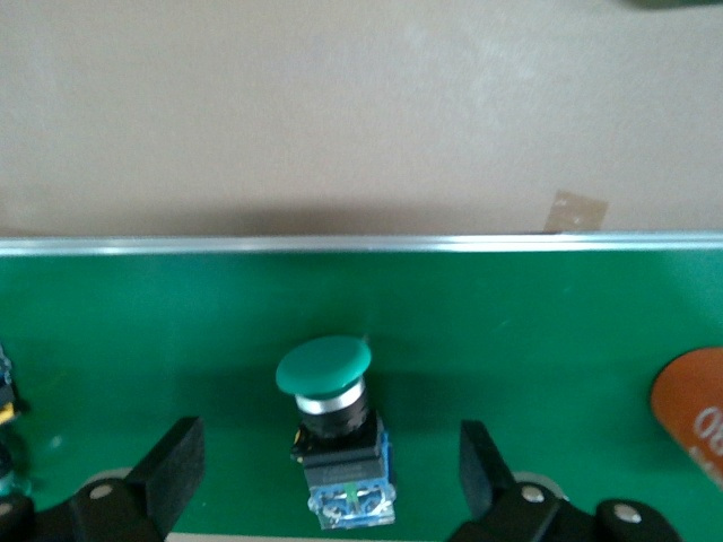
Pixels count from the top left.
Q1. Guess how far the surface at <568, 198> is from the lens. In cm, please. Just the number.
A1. 23.5

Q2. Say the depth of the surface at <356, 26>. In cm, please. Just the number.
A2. 21.9

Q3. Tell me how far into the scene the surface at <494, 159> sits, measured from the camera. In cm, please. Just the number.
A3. 23.2

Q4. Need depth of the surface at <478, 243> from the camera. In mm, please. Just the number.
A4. 180

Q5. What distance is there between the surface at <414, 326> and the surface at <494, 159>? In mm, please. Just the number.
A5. 106

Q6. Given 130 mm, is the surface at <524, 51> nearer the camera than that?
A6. No.

